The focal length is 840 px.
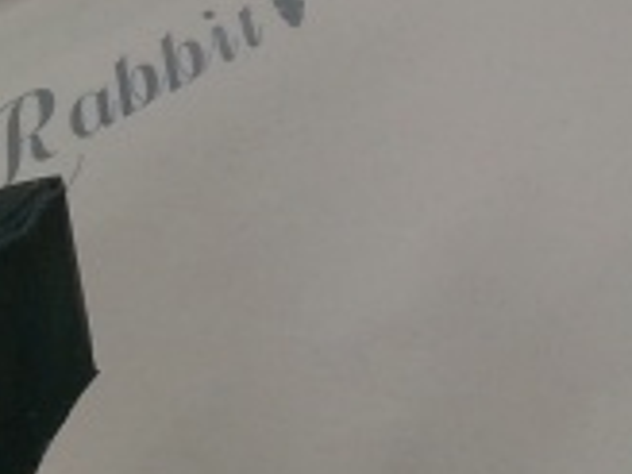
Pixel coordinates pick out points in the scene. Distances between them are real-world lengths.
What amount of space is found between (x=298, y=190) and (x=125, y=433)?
2.68 inches

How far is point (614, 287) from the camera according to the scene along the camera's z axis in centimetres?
18.6

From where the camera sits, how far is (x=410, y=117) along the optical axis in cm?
21.0

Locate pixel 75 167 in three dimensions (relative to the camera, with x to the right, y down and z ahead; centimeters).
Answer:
(-5.7, -1.6, 20.4)

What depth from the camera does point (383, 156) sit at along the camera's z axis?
0.671 feet

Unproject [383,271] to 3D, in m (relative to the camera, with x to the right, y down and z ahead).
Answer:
(0.016, 0.008, 0.189)

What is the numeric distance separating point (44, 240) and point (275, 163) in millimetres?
112

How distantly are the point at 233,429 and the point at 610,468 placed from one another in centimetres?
7.8

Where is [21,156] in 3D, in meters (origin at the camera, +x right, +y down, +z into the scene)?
(-0.070, -0.019, 0.205)

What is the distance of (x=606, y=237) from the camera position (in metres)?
0.19

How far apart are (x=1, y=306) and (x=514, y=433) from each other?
0.383 feet

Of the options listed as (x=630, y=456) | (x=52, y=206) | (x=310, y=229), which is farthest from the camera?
(x=310, y=229)

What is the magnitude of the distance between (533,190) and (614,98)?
3.6cm

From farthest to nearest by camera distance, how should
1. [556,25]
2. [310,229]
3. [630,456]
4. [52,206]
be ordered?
1. [556,25]
2. [310,229]
3. [630,456]
4. [52,206]

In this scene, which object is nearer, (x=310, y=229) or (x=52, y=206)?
(x=52, y=206)

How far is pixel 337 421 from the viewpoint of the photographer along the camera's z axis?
172mm

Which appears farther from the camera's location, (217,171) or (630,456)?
(217,171)

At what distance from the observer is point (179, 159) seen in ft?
0.67

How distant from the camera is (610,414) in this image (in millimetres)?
171

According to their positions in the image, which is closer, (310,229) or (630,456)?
(630,456)

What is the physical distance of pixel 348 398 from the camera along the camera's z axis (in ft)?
0.57

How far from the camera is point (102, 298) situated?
187 mm

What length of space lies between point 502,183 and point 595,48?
0.164ft
